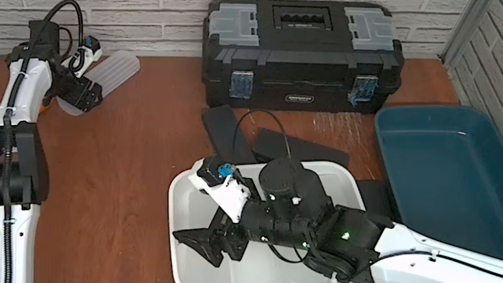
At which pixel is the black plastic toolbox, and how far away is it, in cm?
(260, 53), 99.8 cm
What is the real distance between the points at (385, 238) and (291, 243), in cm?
11.6
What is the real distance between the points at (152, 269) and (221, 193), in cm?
31.9
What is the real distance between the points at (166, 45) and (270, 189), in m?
0.725
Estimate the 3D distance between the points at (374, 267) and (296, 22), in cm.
62.5
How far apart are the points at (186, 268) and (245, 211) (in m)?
0.260
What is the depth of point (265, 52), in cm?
99.5
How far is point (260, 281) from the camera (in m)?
0.863
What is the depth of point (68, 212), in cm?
96.7
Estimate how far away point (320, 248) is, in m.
0.590
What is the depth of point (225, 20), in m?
1.057
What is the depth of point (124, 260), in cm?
90.8
